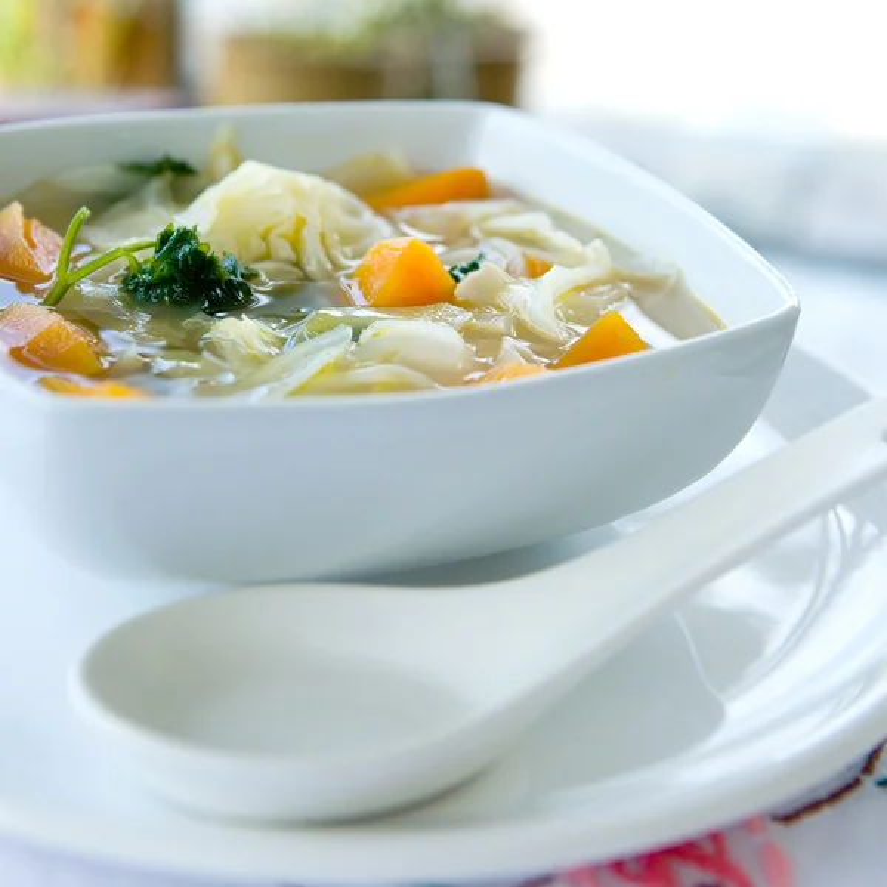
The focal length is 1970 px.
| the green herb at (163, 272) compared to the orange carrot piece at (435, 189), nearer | the green herb |
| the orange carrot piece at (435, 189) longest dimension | 1 inch |
